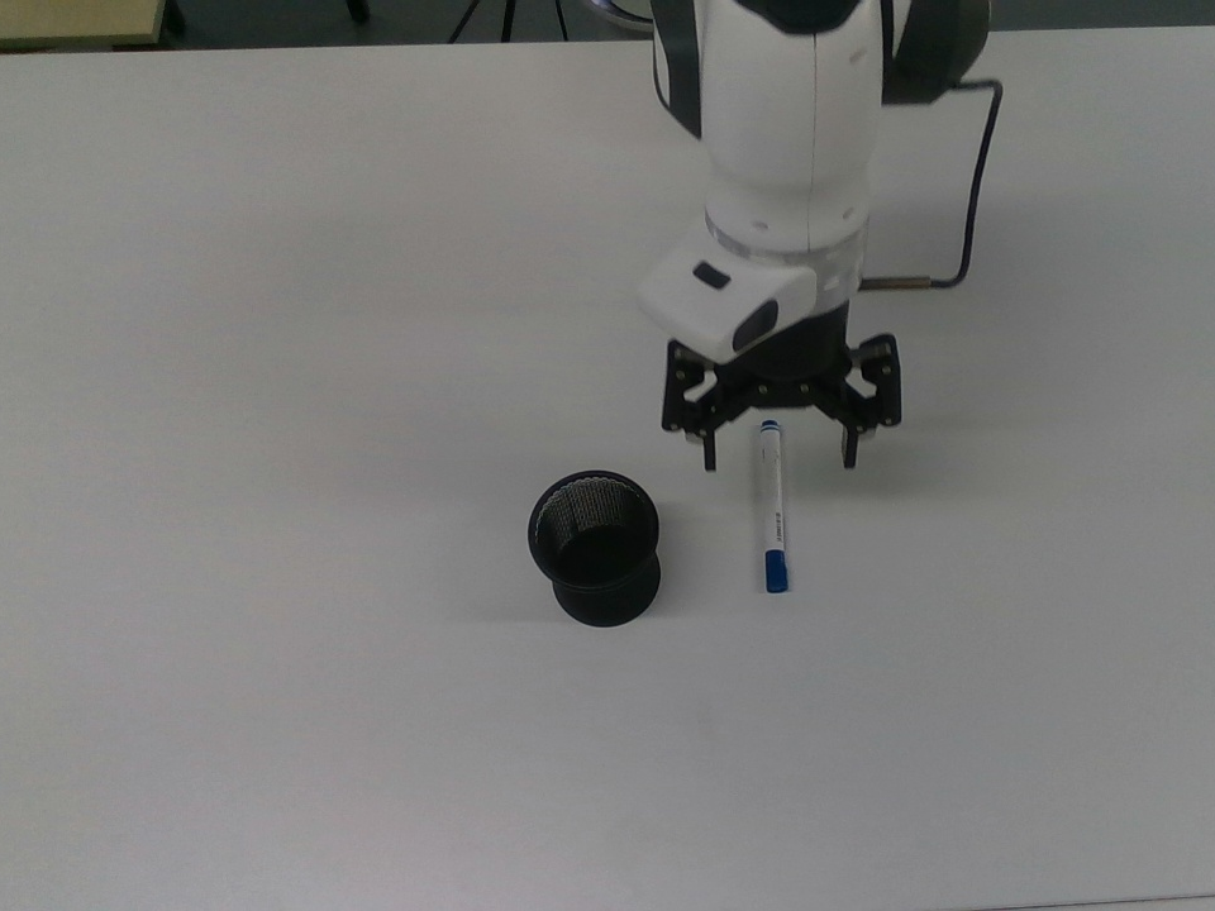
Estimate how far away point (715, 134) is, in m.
0.54
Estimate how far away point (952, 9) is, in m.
0.58
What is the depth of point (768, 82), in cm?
49.5
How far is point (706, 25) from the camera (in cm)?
50.9
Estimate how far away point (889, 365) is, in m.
0.68
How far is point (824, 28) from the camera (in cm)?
48.3
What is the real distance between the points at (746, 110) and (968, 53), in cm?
16.0
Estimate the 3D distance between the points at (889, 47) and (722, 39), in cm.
12.3
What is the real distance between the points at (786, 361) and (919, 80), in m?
0.17
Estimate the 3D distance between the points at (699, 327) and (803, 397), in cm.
13.5
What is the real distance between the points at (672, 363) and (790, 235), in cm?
14.9
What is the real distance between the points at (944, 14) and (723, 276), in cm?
17.6
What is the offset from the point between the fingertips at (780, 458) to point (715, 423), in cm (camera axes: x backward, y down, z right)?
4.8, -2.3, -4.2
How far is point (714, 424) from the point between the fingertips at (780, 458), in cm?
6.8
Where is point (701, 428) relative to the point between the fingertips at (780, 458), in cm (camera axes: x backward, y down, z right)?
4.6, -1.9, -5.1
